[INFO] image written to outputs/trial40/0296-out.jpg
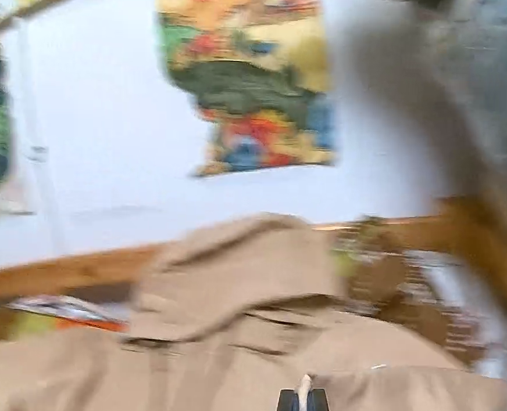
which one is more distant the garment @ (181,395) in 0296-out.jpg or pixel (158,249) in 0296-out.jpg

Pixel (158,249) in 0296-out.jpg, it's more distant.

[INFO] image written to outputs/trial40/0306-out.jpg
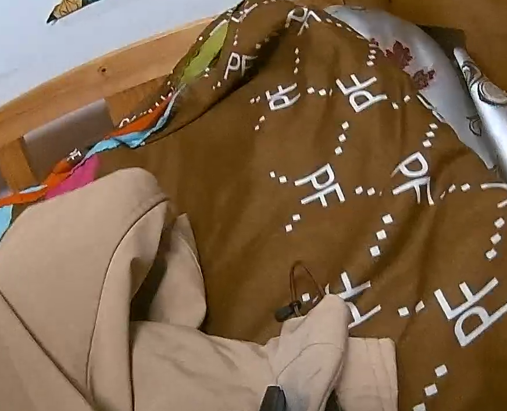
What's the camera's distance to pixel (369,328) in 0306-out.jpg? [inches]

It's roughly 7.1 inches from the lens.

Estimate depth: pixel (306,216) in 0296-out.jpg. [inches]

Maybe 28.7 inches.

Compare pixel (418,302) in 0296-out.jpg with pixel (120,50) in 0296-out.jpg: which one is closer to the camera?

Pixel (418,302) in 0296-out.jpg, I think.

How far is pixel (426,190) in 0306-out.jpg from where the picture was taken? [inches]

About 8.5 inches.

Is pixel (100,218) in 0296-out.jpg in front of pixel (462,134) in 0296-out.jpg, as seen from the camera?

No.

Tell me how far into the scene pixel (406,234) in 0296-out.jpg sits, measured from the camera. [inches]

About 24.5 inches.

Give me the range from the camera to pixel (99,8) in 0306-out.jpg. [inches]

Maybe 21.9 inches.

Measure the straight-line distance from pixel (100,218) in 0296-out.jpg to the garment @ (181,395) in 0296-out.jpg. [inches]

roughly 15.6 inches

